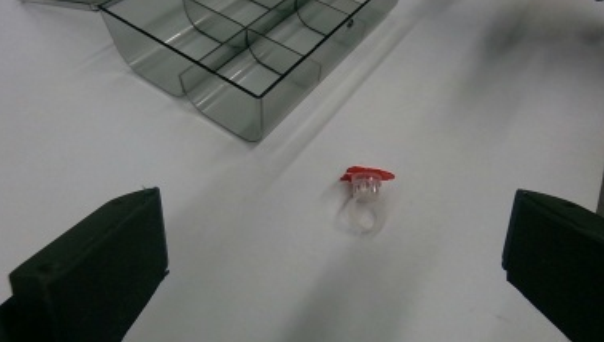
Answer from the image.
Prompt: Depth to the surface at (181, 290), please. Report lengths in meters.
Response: I'd say 0.167 meters.

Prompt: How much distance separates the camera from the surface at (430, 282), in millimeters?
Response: It's about 176 millimeters away.

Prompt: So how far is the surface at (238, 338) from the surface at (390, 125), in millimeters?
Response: 157 millimeters

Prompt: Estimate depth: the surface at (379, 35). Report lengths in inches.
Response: That's 11.1 inches.

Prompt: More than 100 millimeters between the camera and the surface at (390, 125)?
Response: Yes.

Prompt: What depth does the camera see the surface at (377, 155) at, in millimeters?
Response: It's about 217 millimeters away.

